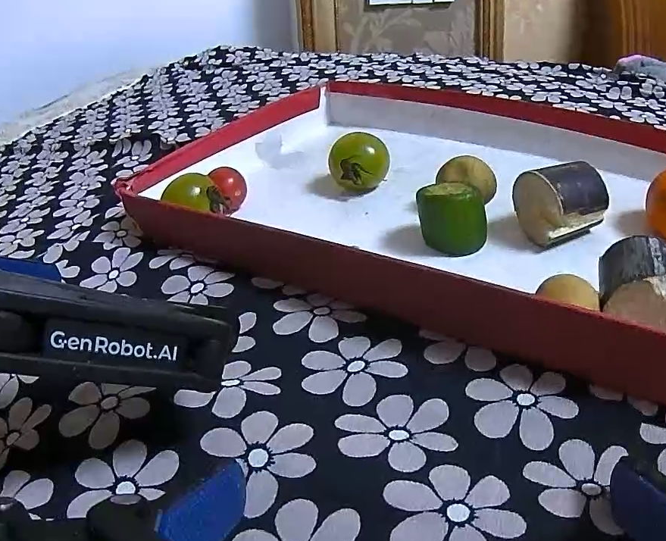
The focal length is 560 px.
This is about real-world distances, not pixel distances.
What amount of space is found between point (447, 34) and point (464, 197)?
0.942 meters

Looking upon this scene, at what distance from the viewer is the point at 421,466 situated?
0.504 feet

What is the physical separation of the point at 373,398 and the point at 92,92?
2.614ft

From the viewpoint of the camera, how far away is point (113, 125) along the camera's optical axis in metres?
0.556

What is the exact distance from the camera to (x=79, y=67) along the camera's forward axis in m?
0.971

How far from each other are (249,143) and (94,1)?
32.00 inches

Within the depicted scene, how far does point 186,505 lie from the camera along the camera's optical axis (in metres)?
0.096

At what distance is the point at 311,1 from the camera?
965 millimetres

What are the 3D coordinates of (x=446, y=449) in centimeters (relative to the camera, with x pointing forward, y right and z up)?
(16.2, 3.3, -5.4)

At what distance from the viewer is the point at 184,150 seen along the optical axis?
337 millimetres

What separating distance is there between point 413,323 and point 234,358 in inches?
2.72

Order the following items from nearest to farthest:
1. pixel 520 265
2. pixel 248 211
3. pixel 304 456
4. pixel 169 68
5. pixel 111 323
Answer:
pixel 111 323, pixel 304 456, pixel 520 265, pixel 248 211, pixel 169 68

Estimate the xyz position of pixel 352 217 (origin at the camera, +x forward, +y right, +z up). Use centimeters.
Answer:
(29.7, 1.0, 2.8)

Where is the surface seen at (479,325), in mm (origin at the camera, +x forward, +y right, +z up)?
(192, 51, -19)

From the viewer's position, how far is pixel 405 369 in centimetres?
19.7

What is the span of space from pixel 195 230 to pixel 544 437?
0.597 ft

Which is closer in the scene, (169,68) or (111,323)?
(111,323)

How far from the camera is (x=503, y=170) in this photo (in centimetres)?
32.2

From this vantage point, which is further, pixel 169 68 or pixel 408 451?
pixel 169 68

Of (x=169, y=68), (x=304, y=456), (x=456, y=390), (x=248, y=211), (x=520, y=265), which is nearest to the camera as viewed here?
(x=304, y=456)

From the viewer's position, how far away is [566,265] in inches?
9.21

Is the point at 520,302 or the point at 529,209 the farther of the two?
the point at 529,209

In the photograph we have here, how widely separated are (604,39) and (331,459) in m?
1.214
